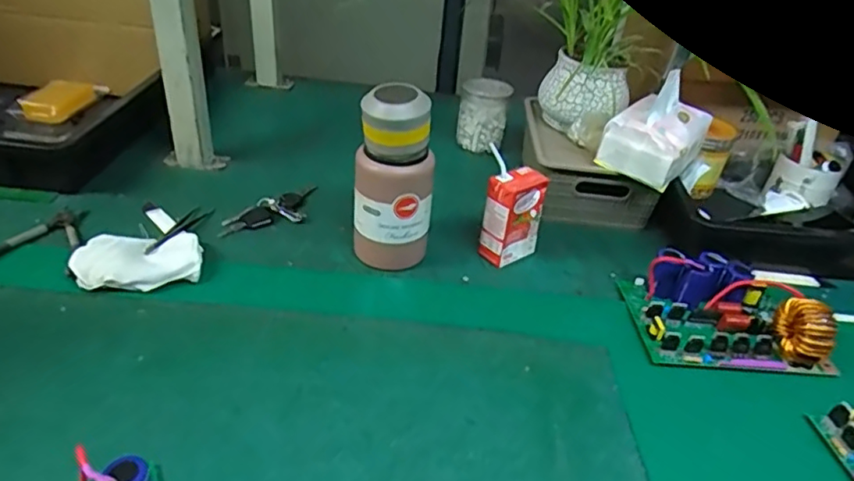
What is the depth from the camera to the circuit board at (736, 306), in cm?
64.3
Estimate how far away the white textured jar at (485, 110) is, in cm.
98.2
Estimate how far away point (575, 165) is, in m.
0.815
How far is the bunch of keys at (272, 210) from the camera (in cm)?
77.0
